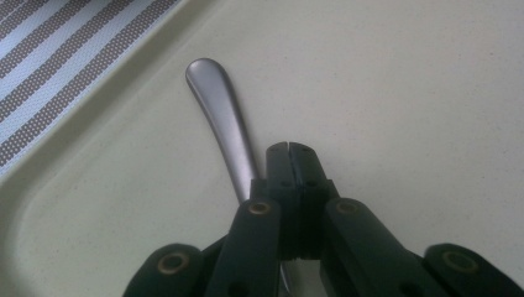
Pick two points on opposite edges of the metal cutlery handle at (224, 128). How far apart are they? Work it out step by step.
True span ~ 1.4 cm
Edge pixels: (214, 133), (243, 120)
Span in the image = sqrt((243 - 214)**2 + (133 - 120)**2) = 32 px
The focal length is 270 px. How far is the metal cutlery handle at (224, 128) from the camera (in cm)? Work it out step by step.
Distance from the camera = focal length * true span / span in the image = 270 * 1.4 / 32 = 11.8 cm
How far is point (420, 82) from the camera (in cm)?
12.5
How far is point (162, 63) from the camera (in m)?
0.134
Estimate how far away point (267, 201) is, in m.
0.074
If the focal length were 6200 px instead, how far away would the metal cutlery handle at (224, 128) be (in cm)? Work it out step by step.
Distance from the camera = focal length * true span / span in the image = 6200 * 1.4 / 32 = 271.2 cm
